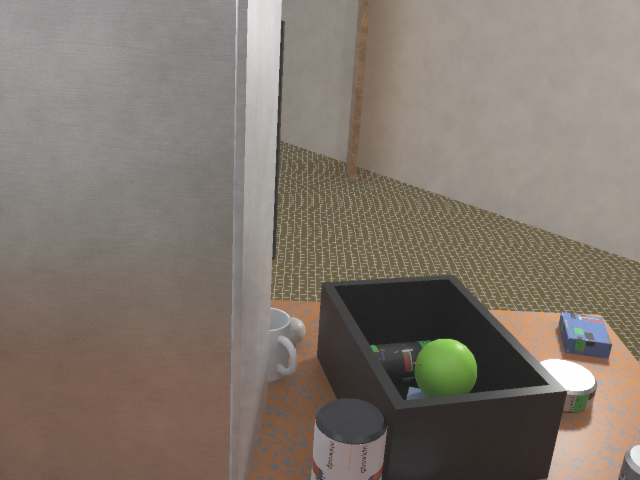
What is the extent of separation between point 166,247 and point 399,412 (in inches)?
11.95

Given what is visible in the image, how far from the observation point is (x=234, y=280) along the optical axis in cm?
61.5

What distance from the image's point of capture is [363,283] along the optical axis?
1001mm

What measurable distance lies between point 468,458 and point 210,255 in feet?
1.275

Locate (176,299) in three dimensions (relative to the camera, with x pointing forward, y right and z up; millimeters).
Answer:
(612, -123, -51)

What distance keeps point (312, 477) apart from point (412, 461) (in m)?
0.108

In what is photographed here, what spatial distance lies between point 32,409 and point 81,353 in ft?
0.272

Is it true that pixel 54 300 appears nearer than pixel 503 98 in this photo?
Yes

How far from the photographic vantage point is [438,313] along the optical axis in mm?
1051

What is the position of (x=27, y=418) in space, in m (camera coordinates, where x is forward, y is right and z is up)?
(0.670, -0.275, -0.168)

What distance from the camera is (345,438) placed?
69.9 cm

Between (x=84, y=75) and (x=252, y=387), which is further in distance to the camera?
(x=252, y=387)

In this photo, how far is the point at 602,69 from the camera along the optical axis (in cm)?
309.3

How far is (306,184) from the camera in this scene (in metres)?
3.921

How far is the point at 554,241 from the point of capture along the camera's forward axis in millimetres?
3342

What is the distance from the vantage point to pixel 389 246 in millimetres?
3164

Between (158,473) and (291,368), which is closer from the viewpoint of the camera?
(158,473)
